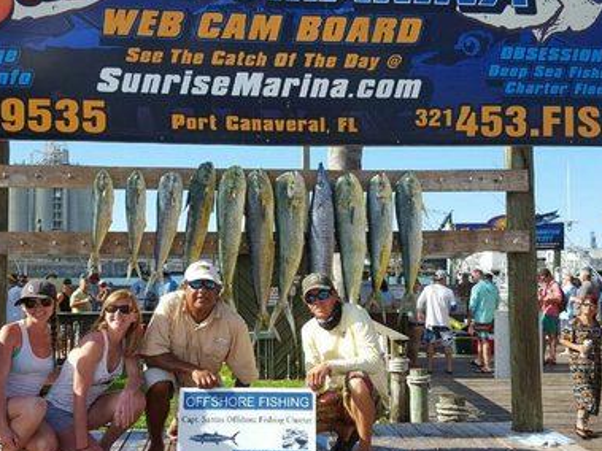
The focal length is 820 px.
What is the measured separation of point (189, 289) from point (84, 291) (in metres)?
11.2

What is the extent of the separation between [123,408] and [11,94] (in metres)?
2.08

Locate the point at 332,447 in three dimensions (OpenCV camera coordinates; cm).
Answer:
(18, 128, 474)

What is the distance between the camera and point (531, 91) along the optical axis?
529 cm

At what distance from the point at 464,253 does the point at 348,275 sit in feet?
2.77

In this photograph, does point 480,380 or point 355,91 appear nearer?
point 355,91

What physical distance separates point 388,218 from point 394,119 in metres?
0.69

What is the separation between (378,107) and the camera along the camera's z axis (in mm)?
5187

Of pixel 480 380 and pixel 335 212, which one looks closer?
pixel 335 212

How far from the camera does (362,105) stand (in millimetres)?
5177

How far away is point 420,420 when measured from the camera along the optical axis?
742 centimetres

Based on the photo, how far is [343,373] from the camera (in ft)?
14.6

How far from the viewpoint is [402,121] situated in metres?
5.21

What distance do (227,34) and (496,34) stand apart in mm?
1713

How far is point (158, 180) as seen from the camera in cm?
497

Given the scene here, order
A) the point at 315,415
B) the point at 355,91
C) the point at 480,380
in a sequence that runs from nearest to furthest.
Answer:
the point at 315,415
the point at 355,91
the point at 480,380

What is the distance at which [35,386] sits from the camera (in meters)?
4.19

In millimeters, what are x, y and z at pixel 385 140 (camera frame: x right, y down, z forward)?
(530, -535, 5186)

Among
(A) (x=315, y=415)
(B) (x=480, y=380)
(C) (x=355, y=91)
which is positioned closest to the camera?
(A) (x=315, y=415)

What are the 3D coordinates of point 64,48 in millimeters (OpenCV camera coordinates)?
(-1447, -1082, 4990)

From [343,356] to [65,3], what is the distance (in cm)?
271

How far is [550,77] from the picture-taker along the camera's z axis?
17.4ft

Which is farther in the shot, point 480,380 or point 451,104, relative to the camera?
point 480,380
